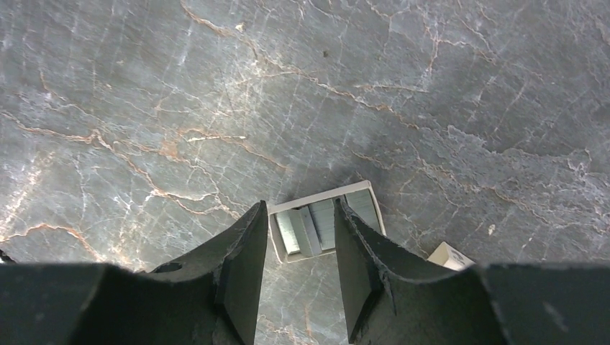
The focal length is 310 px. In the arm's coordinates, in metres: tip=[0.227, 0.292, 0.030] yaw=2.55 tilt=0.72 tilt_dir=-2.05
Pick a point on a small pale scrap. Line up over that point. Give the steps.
Small pale scrap: at (447, 255)
Spot straight below the gripper: (304, 197)
Offset right in the image: about 0.074 m
Offset up in the image: about -0.026 m
Image right, in the arm's axes = (cos(yaw), sin(yaw)) = (cos(2.55), sin(2.55)) = (-0.830, 0.558)
Image up, in the arm's axes = (-sin(yaw), cos(yaw)) = (-0.558, -0.830)
Move = offset right * image right + offset up * image up = 0.074 * (-0.830, 0.558) + (-0.026) * (-0.558, -0.830) = (-0.047, 0.063) m
New position = tip + move = (0.227, 0.292) + (-0.047, 0.063) = (0.180, 0.355) m
Distance to move = sqrt((-0.047)^2 + 0.063^2) = 0.079 m
Lined up before moving (within 0.02 m)? 0.079 >= 0.02, so no
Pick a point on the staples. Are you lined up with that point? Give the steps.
Staples: at (320, 224)
Spot straight below the gripper: (304, 197)
Offset right in the image: about 0.008 m
Offset up in the image: about -0.016 m
Image right, in the arm's axes = (cos(yaw), sin(yaw)) = (cos(2.55), sin(2.55)) = (-0.830, 0.558)
Image up, in the arm's axes = (-sin(yaw), cos(yaw)) = (-0.558, -0.830)
Move = offset right * image right + offset up * image up = 0.008 * (-0.830, 0.558) + (-0.016) * (-0.558, -0.830) = (0.002, 0.018) m
New position = tip + move = (0.227, 0.292) + (0.002, 0.018) = (0.229, 0.310) m
Distance to move = sqrt(0.002^2 + 0.018^2) = 0.018 m
Lined up (within 0.02 m)? 0.018 < 0.02, so yes
